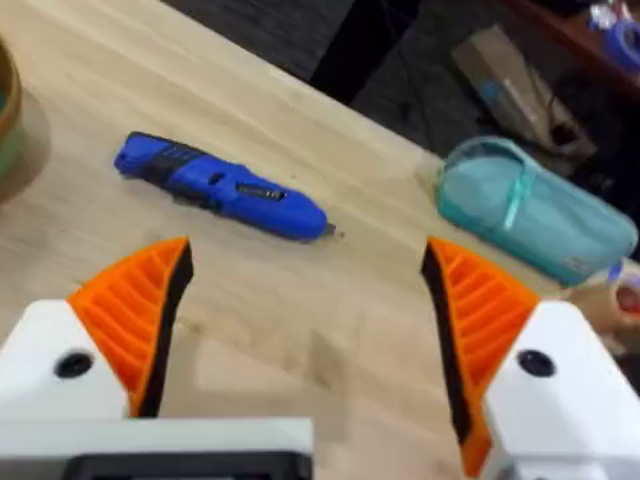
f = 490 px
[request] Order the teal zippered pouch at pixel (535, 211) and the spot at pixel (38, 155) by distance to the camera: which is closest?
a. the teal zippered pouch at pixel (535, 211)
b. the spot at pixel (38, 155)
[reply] b. the spot at pixel (38, 155)
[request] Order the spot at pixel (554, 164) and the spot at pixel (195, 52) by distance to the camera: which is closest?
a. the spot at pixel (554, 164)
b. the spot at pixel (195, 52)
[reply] b. the spot at pixel (195, 52)
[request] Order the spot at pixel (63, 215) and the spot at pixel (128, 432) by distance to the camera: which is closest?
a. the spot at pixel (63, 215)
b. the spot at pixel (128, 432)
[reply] b. the spot at pixel (128, 432)
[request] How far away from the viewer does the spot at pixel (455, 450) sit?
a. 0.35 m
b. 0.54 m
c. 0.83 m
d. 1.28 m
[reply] b. 0.54 m
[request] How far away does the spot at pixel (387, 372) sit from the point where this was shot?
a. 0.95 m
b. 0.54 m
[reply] b. 0.54 m
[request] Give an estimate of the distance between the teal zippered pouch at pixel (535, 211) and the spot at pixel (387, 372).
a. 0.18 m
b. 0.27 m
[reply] b. 0.27 m
